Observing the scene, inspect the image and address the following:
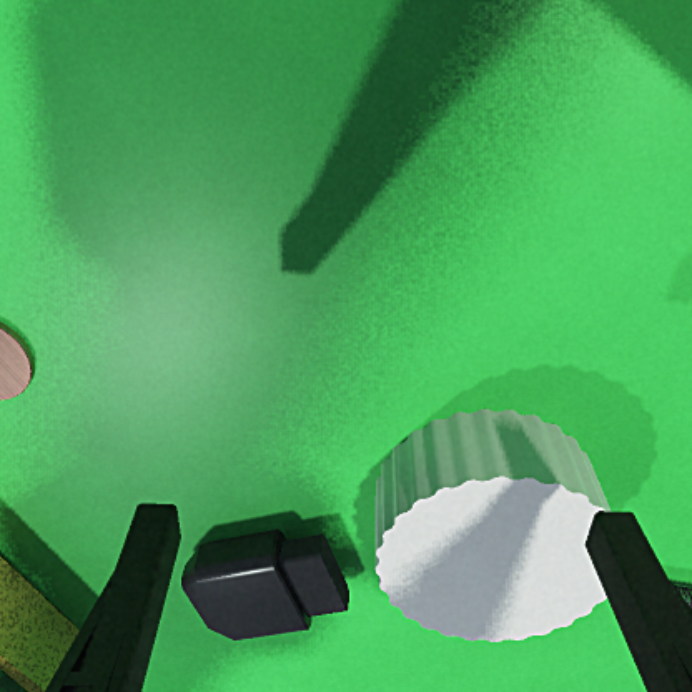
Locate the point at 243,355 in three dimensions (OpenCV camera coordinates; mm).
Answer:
(-22, 2, 136)

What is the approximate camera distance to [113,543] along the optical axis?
169mm

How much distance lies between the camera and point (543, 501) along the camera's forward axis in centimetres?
12.6

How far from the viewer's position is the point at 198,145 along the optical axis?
0.370 feet

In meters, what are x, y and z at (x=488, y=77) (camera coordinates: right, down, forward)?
(0.023, -0.044, 0.105)

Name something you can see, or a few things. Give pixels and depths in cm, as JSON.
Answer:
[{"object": "cap", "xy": [488, 526], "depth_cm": 13.1}, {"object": "plug", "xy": [263, 584], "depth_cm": 15.7}]

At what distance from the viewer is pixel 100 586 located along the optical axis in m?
0.179

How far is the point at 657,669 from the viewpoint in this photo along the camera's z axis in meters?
0.082

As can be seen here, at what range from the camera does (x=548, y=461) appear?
12.9 centimetres

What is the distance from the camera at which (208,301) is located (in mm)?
130

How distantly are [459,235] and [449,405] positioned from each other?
0.040 metres

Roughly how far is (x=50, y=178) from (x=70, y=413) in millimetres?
56

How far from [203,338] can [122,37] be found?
5.9cm

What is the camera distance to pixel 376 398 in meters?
0.141

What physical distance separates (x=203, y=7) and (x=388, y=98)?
0.109 feet
